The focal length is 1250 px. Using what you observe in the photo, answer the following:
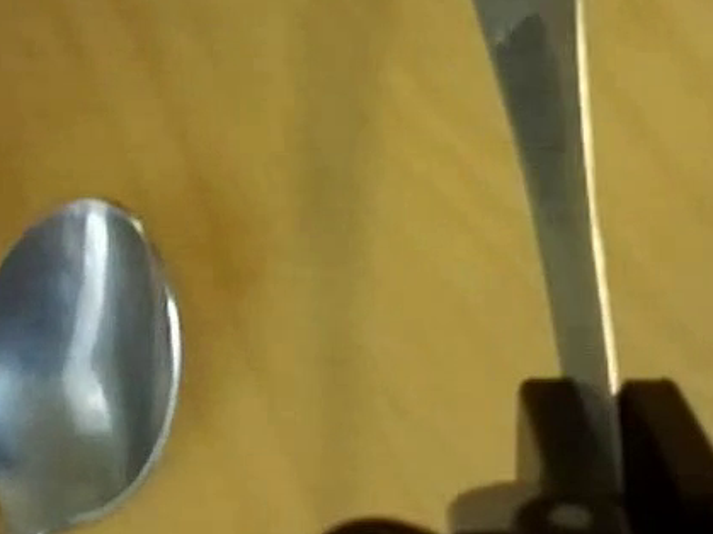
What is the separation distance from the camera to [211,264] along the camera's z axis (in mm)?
240

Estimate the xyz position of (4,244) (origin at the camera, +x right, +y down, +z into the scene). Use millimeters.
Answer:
(-69, -4, 246)

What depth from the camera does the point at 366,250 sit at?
236 mm

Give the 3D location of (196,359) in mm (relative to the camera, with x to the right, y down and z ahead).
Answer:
(-31, 18, 240)

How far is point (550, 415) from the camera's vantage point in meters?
0.15

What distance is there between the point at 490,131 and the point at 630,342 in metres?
0.05

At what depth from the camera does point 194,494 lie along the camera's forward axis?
9.47 inches

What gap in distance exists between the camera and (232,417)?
239 mm

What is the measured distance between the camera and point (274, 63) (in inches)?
9.37

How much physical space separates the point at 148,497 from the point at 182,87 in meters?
0.08

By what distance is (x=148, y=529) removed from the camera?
0.24 metres

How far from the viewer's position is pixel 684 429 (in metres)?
0.15

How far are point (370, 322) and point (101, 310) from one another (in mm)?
50

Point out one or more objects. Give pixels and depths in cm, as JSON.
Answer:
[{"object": "spoon", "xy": [70, 369], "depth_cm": 23.4}]

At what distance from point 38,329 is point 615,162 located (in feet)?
0.37
